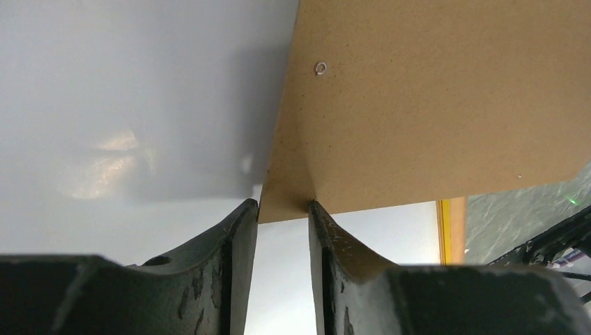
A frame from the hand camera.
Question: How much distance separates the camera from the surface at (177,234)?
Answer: 16.3 centimetres.

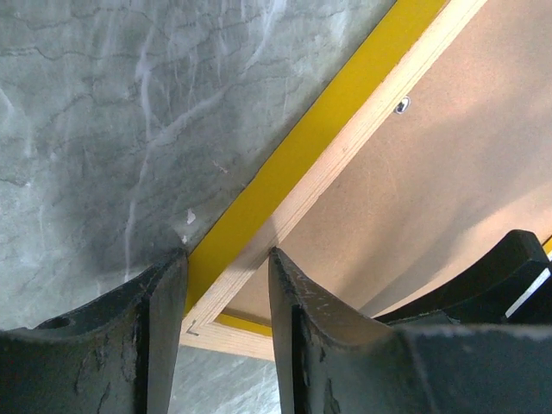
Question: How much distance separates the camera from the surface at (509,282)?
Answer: 18.4 centimetres.

